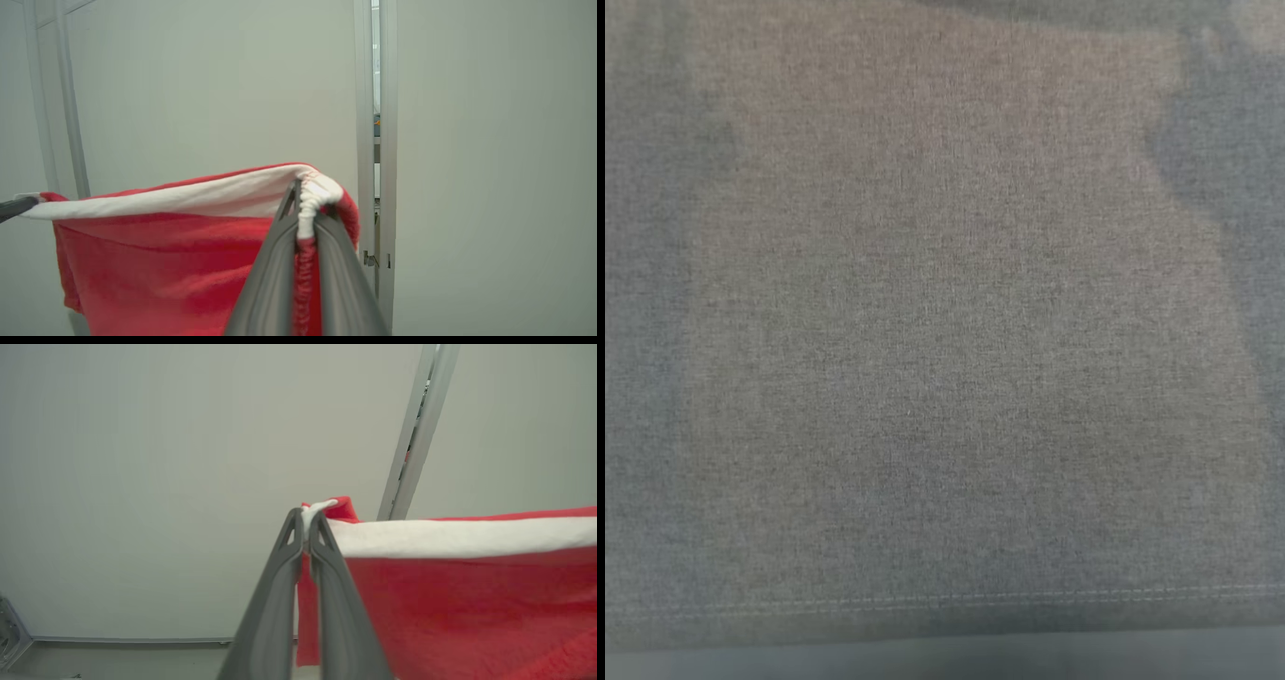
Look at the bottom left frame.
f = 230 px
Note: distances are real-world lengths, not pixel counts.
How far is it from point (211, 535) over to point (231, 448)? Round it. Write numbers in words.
Twenty-two centimetres
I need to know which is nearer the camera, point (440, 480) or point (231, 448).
Point (231, 448)
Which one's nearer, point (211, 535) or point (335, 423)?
Point (335, 423)
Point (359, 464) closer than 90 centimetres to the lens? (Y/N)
Y
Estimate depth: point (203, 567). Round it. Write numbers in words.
Fifty-eight centimetres
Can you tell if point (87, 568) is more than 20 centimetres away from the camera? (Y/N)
Y
